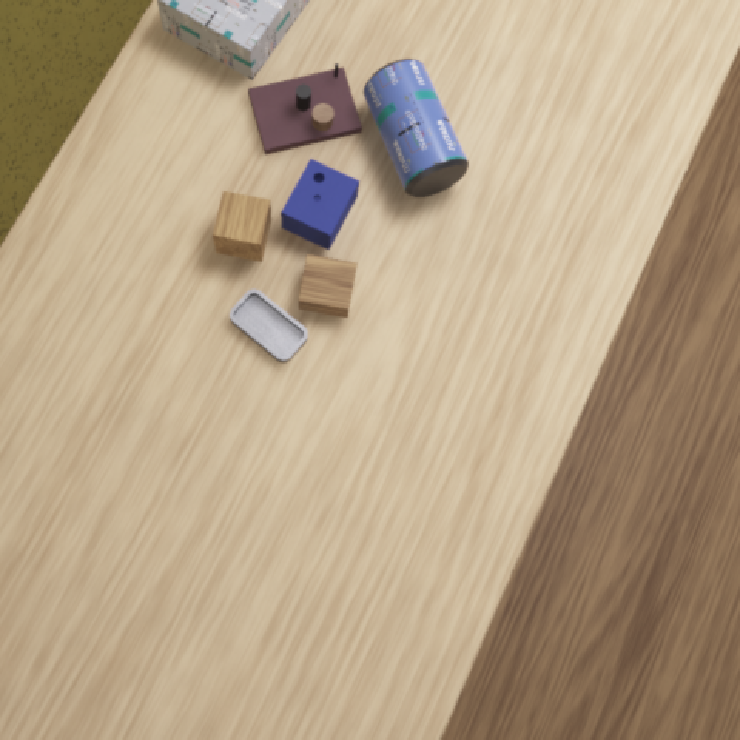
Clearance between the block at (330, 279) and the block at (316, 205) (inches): 0.7 in
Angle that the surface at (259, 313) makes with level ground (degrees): 0 degrees
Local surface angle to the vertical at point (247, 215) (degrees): 90 degrees
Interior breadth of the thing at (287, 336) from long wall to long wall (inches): 1.3 in
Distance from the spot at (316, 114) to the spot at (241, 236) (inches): 6.2 in
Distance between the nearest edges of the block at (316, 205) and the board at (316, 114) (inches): 1.3 in
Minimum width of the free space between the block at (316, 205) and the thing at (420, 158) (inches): 1.6 in
